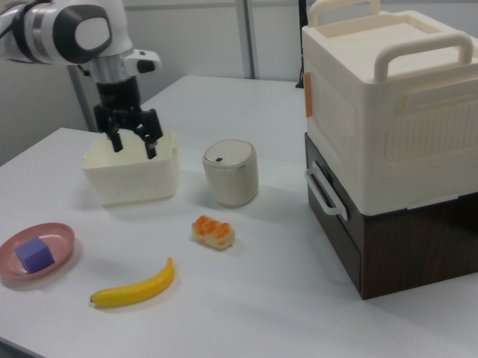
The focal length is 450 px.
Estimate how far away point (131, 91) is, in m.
0.856
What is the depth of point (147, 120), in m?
0.863
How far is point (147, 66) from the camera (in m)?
0.839
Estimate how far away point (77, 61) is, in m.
0.734
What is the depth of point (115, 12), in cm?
78.0
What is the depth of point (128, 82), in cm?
85.1
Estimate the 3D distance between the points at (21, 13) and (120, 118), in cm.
25.2
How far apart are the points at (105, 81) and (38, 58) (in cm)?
11.9
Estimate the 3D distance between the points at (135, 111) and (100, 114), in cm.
9.6
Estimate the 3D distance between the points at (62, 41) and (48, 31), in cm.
2.5
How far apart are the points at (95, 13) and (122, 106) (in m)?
0.181
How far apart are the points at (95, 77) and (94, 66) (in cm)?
2.3
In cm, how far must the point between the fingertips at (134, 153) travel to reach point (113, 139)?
5.2
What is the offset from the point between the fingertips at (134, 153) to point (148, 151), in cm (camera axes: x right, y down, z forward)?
3.6, -0.1, -4.0
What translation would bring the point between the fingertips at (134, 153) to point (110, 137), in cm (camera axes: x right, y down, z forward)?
-4.9, -3.2, -0.4
